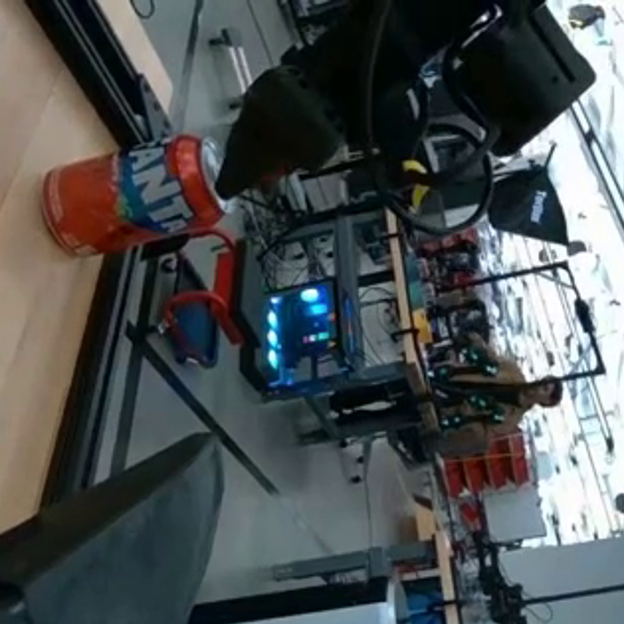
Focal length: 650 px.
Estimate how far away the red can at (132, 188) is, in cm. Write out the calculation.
True size ~ 6.2 cm
Opposite edges: (123, 152), (146, 240)
Size in pixels = sqrt((146 - 123)**2 + (240 - 152)**2) = 91 px
Distance from the camera = focal length * true size / size in pixels = 650 * 6.2 / 91 = 44.3 cm
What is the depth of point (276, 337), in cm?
323.9
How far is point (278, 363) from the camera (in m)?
3.218
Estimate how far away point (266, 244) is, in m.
3.541
